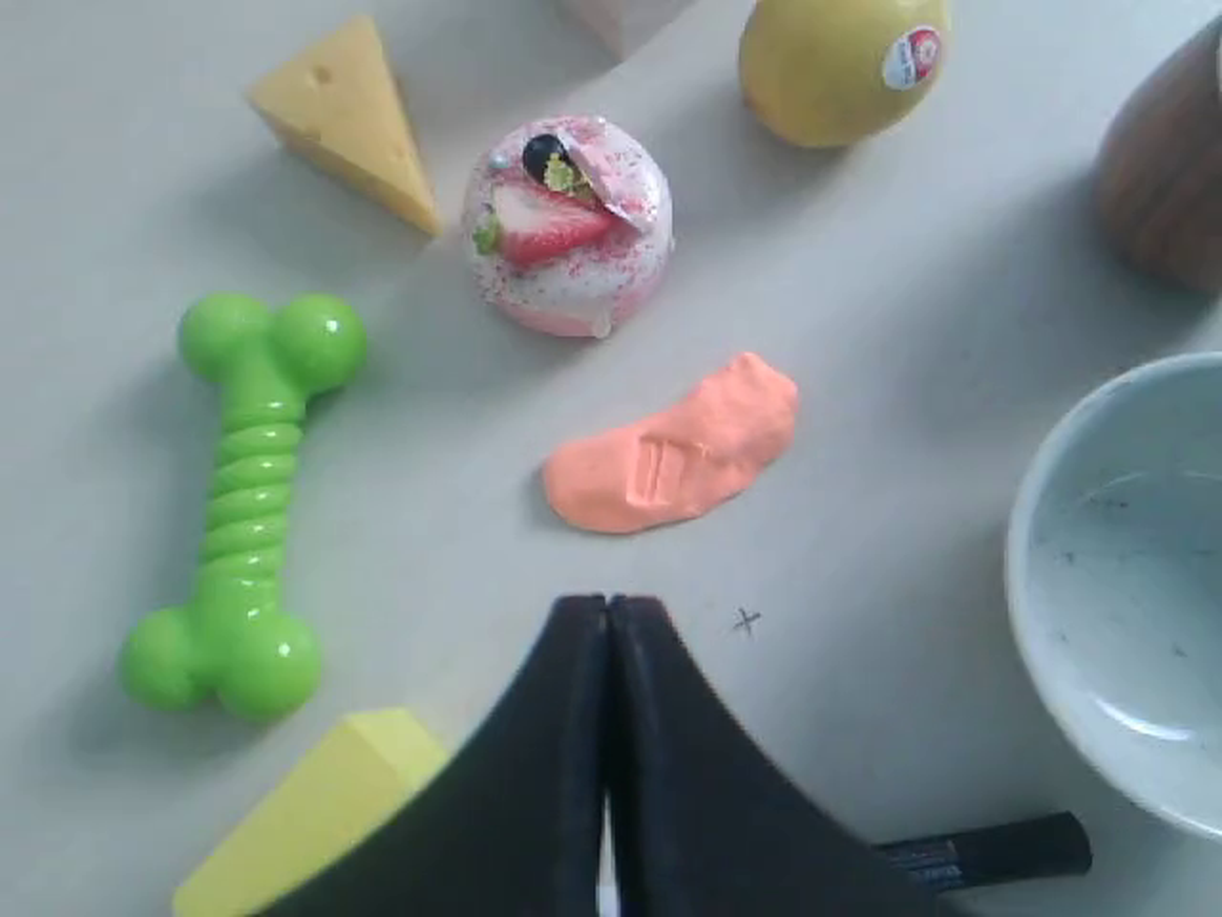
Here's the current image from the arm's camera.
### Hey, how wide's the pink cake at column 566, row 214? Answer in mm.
62 mm

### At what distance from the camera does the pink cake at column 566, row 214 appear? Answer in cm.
26.6 cm or so.

